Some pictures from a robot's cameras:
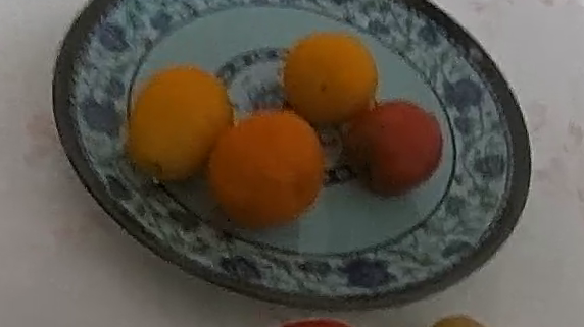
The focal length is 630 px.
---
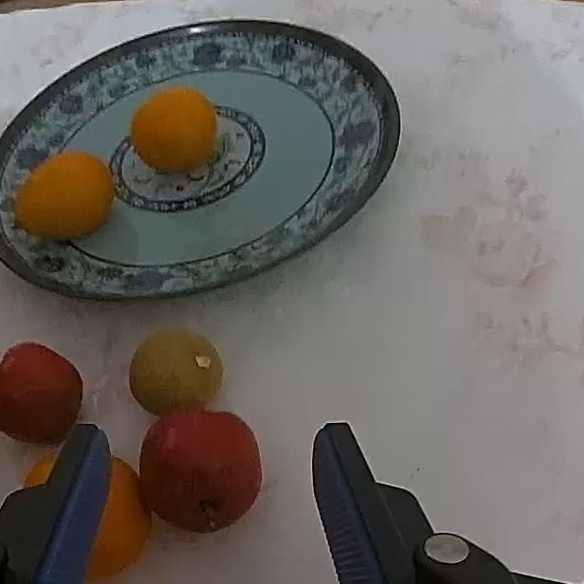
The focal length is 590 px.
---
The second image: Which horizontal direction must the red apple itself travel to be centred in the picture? Right.
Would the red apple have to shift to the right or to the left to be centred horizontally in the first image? Left.
